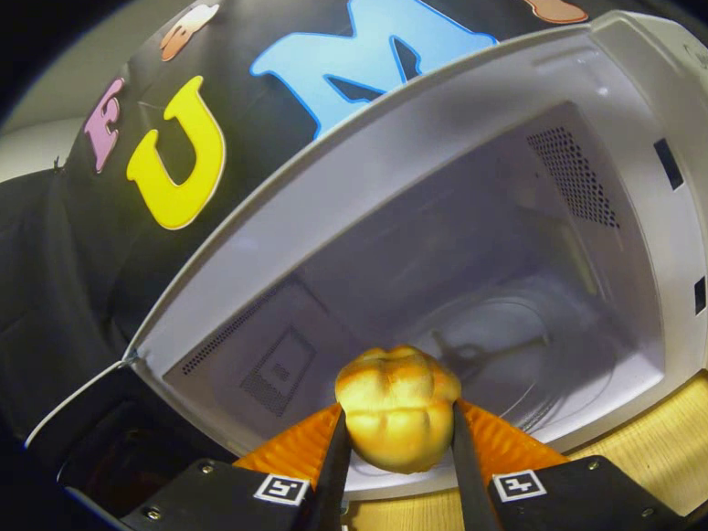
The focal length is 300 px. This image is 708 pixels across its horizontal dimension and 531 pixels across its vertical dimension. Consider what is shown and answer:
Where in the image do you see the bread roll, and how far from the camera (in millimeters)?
(398, 409), 108 millimeters

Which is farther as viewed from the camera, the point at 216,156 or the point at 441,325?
the point at 216,156

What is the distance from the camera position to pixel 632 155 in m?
0.067

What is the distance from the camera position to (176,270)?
1.841ft

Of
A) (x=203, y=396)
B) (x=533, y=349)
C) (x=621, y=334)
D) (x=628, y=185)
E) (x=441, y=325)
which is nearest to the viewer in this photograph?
(x=628, y=185)

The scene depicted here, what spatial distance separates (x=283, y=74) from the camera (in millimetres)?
384

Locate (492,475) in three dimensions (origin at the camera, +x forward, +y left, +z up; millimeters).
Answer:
(58, -37, -69)

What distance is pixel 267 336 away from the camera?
0.958ft

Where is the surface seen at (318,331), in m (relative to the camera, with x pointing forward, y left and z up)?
(0.370, 0.047, -0.094)

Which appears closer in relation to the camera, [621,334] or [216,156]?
[621,334]

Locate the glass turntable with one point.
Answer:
[522,356]

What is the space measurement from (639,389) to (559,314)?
11.3cm

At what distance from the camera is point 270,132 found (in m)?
0.426

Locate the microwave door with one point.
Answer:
[110,439]

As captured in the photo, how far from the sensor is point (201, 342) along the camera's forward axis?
13.4 centimetres

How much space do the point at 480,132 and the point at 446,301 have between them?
0.301 metres

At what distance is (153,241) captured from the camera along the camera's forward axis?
0.556 m

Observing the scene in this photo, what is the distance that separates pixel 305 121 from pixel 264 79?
0.140m

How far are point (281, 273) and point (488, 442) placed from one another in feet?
0.347

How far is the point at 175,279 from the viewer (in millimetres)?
122
